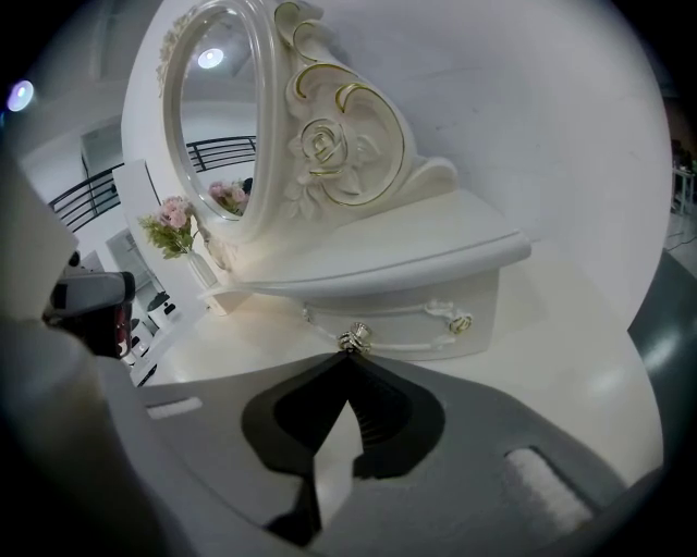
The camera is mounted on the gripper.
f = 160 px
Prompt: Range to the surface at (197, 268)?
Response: Around 0.396 meters.

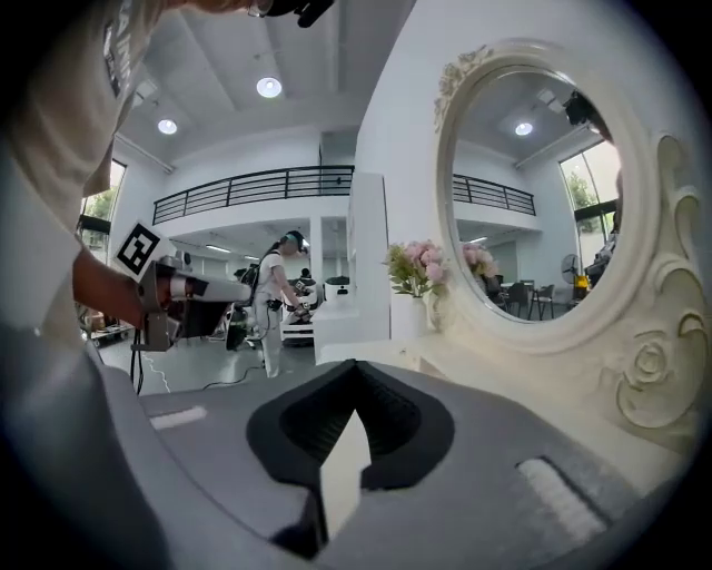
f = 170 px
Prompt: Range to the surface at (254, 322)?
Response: Around 1.394 meters.

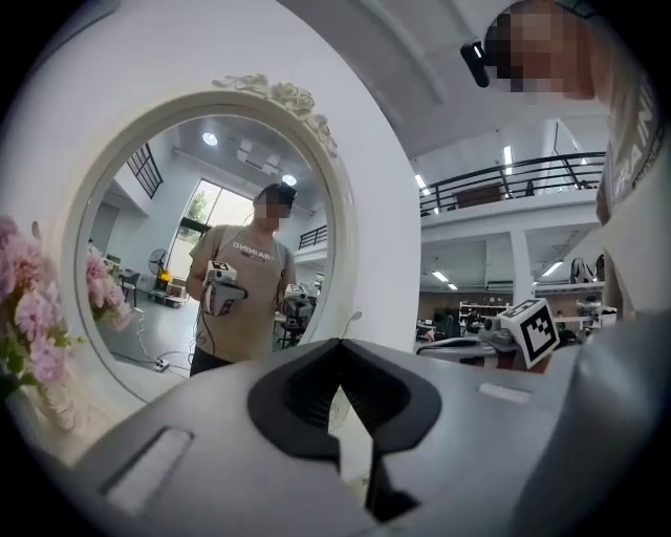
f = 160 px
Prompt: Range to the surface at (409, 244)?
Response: Around 0.745 meters.

